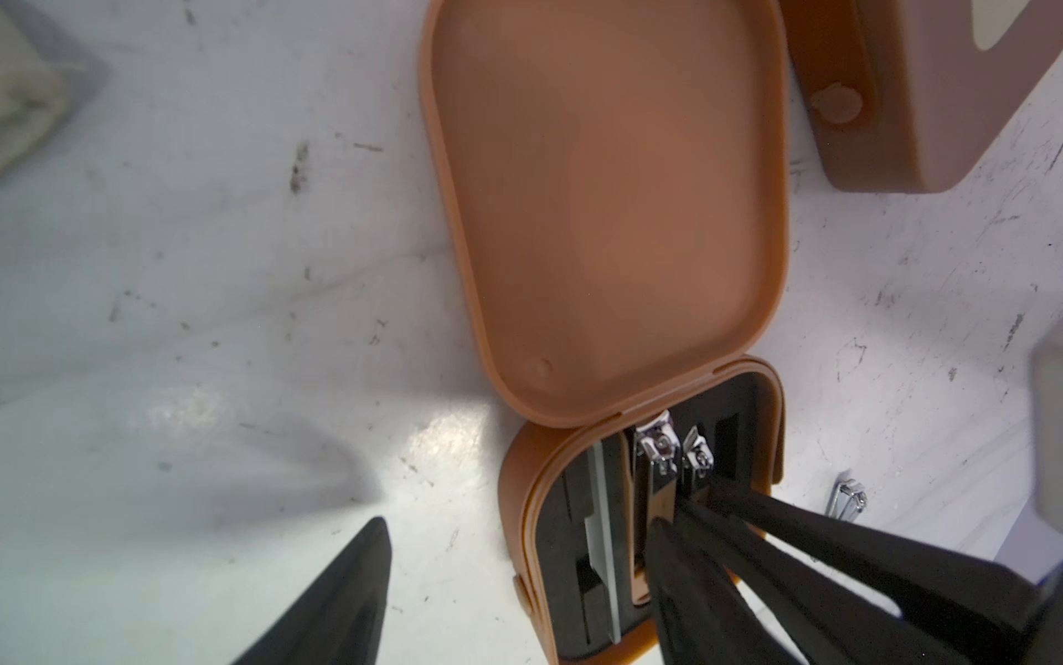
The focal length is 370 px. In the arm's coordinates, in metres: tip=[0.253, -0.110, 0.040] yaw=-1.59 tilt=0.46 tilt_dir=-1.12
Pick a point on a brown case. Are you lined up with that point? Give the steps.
Brown case: pixel (917, 75)
Where the gripper would land: (505, 505)
Error right in the image ≈ 0.119 m
Error up in the image ≈ 0.110 m
Image right, in the arm's axes = (cos(yaw), sin(yaw)) = (cos(-1.59), sin(-1.59)) = (-0.019, -1.000)
Image up, in the arm's axes = (-sin(yaw), cos(yaw)) = (1.000, -0.019)
Move = error right × image right + error up × image up = 0.119 × (-0.019, -1.000) + 0.110 × (1.000, -0.019) = (0.108, -0.121) m
Target = tip + move = (0.253, -0.110) + (0.108, -0.121) = (0.361, -0.231) m
Distance to move = √(0.108² + (-0.121)²) = 0.162 m
Lined up (within 0.02 m)? 0.162 ≥ 0.02, so no
